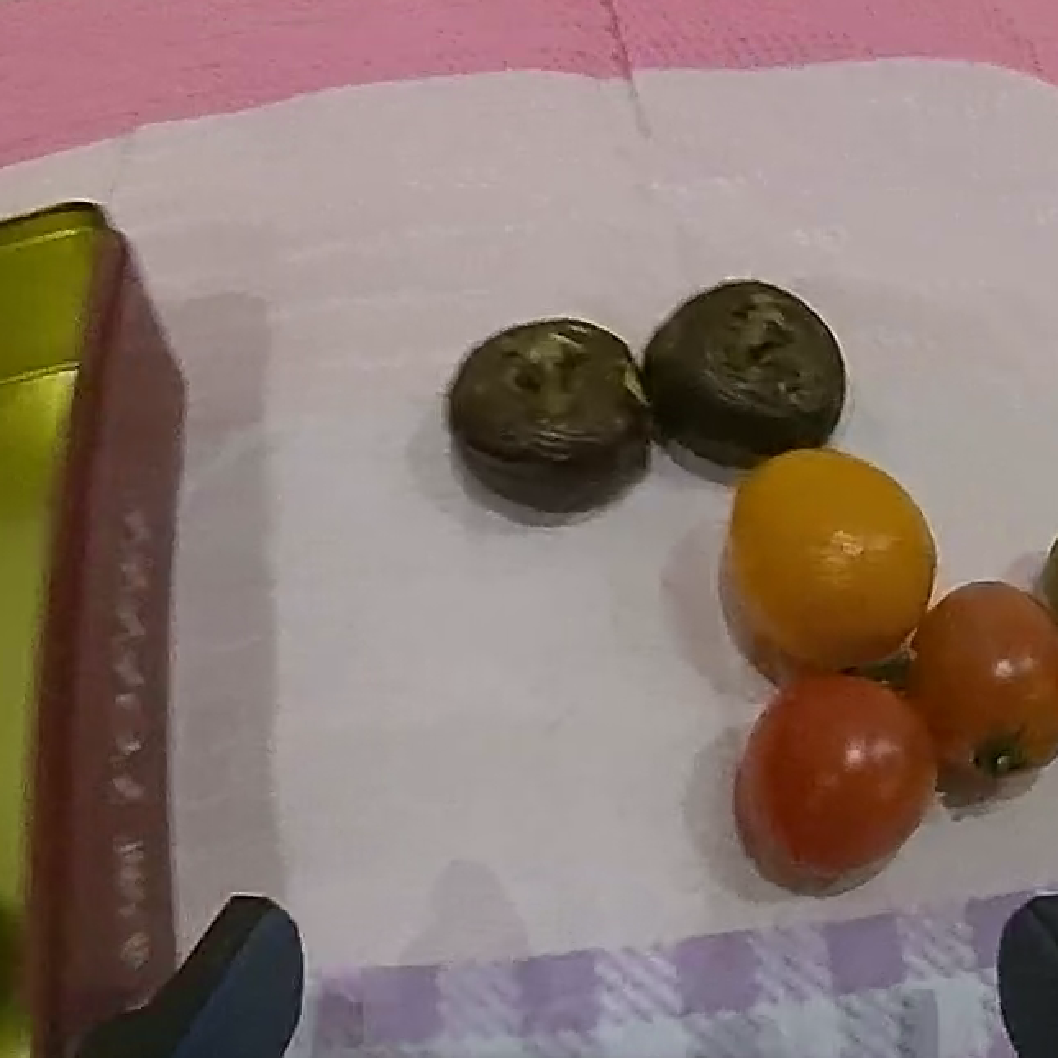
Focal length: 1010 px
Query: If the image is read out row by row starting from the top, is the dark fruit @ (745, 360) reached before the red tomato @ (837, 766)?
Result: Yes.
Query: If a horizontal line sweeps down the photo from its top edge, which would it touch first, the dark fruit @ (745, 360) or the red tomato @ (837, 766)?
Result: The dark fruit.
